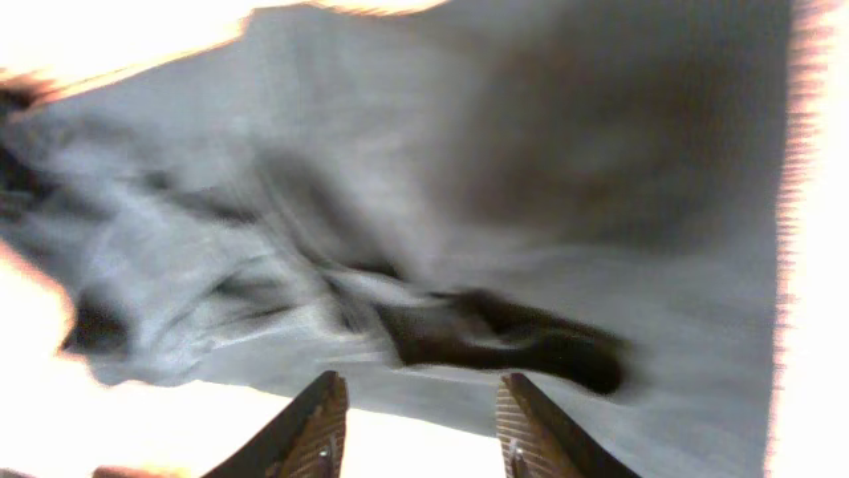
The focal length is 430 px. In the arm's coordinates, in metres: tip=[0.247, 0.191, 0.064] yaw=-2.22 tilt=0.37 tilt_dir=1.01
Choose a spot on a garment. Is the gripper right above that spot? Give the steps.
Garment: at (518, 150)
Where the gripper would land: (494, 249)
Offset right in the image ≈ 0.005 m
Offset up in the image ≈ 0.036 m
Image right, in the arm's axes = (cos(yaw), sin(yaw)) = (cos(-2.22), sin(-2.22)) = (-0.605, -0.797)
Image up, in the arm's axes = (-sin(yaw), cos(yaw)) = (0.797, -0.605)
Move = offset right × image right + offset up × image up = 0.005 × (-0.605, -0.797) + 0.036 × (0.797, -0.605) = (0.026, -0.026) m
Goal = tip + move = (0.247, 0.191) + (0.026, -0.026) = (0.273, 0.165) m
Length of the move = √(0.026² + (-0.026)²) = 0.037 m
Lined up (within 0.02 m)? 0.037 ≥ 0.02, so no
